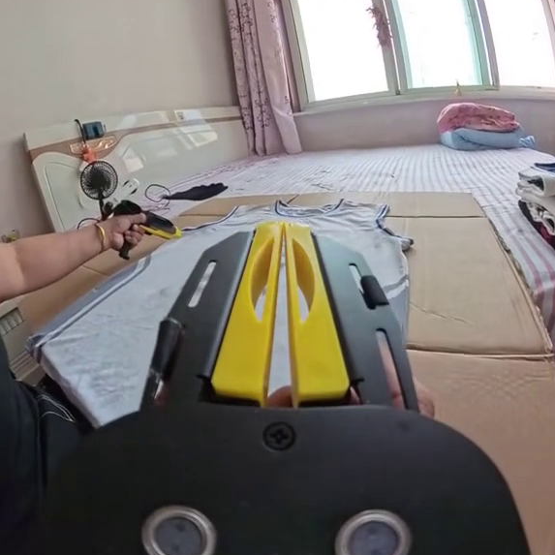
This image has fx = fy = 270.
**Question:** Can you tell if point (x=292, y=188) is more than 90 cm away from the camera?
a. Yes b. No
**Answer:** a. Yes

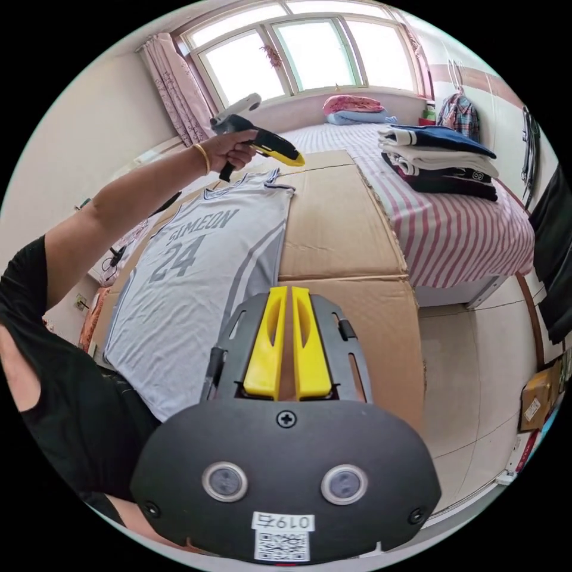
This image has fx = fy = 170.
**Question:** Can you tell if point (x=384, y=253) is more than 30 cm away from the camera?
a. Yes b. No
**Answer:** b. No

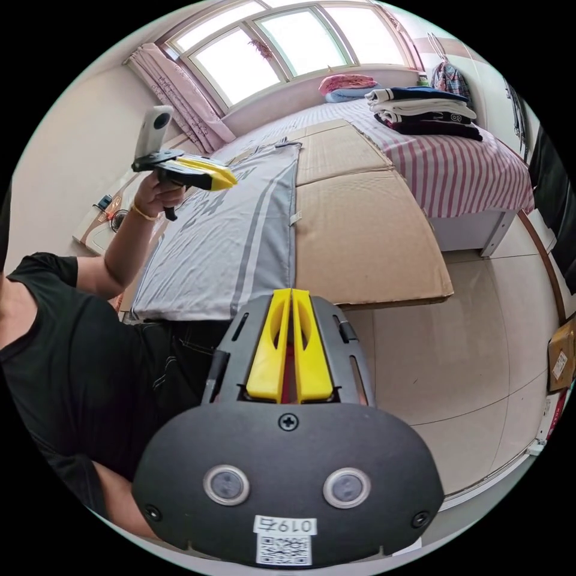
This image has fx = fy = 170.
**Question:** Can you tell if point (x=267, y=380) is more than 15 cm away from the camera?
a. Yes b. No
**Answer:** b. No

